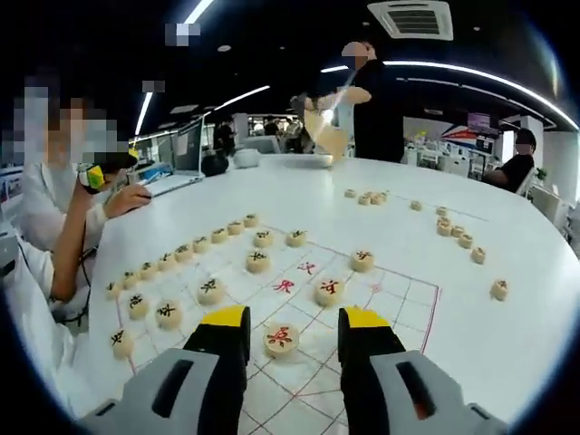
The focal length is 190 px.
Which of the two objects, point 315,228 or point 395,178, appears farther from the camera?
point 395,178

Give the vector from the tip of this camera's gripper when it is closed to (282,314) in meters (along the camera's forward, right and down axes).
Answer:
(0.020, -0.020, 0.024)

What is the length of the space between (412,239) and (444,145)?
531.7cm

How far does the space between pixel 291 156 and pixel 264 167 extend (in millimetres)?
390

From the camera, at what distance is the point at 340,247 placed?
0.234 m

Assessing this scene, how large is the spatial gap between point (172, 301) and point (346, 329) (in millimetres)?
152

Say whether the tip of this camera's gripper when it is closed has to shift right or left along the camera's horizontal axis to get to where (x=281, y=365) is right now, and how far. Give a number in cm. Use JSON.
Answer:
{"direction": "left", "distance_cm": 1.9}

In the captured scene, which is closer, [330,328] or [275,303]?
[330,328]

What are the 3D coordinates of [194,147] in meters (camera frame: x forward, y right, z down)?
(0.685, -0.414, -0.303)

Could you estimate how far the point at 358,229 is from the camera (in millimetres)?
271

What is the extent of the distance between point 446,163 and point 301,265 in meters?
3.043

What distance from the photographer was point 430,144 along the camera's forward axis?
145.01 inches

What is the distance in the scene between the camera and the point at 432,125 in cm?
360.3

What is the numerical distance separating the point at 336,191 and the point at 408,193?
186 mm

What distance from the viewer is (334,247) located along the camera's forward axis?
0.234 meters

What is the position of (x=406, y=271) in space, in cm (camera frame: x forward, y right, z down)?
(17.8, 12.4, 5.7)

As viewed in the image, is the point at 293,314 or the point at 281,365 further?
the point at 293,314

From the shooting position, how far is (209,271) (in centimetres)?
20.1

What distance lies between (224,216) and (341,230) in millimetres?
218

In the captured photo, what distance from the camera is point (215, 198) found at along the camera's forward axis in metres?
0.470

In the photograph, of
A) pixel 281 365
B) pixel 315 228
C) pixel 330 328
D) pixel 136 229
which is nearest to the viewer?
pixel 281 365

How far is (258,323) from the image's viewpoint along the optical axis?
0.138 m

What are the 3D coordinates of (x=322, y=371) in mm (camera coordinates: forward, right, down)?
(97, 19, 102)

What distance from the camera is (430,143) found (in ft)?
12.099

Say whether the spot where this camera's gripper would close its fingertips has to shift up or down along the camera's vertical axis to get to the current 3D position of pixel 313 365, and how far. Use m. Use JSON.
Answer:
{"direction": "down", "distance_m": 0.044}

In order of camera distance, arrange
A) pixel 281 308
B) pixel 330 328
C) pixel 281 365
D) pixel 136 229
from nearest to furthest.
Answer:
1. pixel 281 365
2. pixel 330 328
3. pixel 281 308
4. pixel 136 229

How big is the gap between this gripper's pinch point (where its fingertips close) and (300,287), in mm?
50
